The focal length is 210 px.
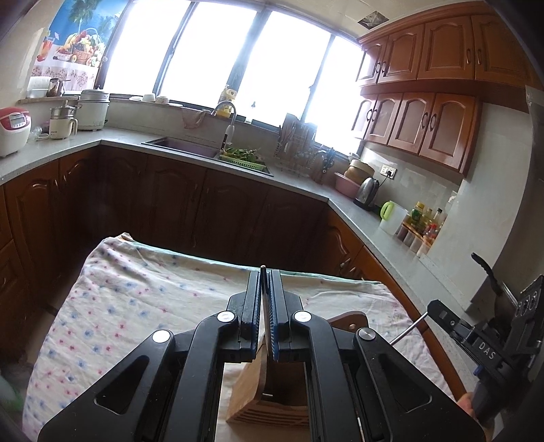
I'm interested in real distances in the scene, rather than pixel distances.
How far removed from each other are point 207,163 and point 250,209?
0.354 metres

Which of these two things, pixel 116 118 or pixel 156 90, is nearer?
pixel 116 118

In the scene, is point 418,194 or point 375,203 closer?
point 418,194

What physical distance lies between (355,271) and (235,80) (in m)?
1.663

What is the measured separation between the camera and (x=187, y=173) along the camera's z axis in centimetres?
106.3

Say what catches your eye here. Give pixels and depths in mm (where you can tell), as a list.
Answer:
- wooden holder [272, 384]
- thin utensil [264, 316]
- metal rod [408, 329]: 168 mm
- flowered cloth [136, 292]: 297 mm

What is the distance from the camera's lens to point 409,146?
35.82 inches

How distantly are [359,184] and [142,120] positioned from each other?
5.793 ft

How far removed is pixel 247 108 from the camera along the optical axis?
1.542m

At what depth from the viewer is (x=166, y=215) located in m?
1.163

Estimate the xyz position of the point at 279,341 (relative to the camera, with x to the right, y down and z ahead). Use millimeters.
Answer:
(7, 44, 70)

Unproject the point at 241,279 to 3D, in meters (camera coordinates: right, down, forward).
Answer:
(-0.041, 0.115, 0.421)

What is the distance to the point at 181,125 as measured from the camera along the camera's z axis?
140.5 cm

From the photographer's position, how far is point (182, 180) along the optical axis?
1.075 m

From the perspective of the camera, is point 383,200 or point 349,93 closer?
point 383,200

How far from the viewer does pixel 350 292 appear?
503 millimetres

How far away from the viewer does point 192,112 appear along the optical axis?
137.0 centimetres

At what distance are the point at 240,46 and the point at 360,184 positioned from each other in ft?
5.080
